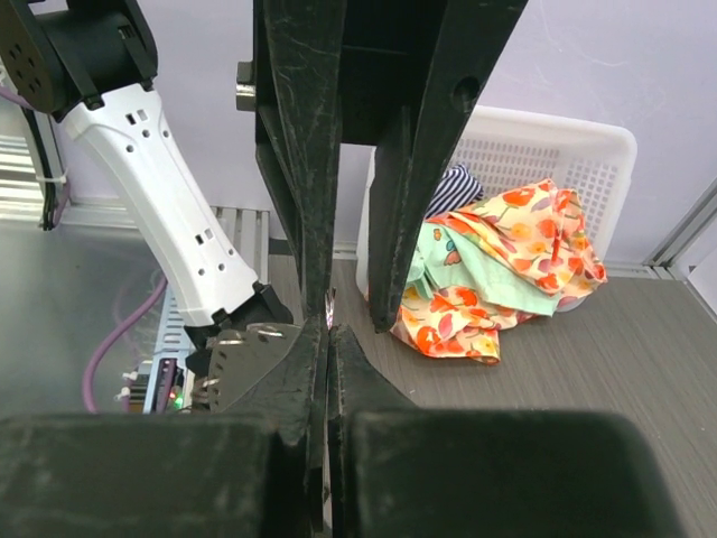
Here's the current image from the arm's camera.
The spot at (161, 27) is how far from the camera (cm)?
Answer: Depth: 54.1 cm.
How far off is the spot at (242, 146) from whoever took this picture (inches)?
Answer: Around 26.3 in.
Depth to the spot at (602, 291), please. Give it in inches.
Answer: The spot at (602, 291) sits about 30.9 in away.
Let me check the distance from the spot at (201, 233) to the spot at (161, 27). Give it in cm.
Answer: Best guess: 30.1 cm.
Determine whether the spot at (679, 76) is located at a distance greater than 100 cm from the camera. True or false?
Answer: False.
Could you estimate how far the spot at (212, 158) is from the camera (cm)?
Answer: About 67.5 cm.
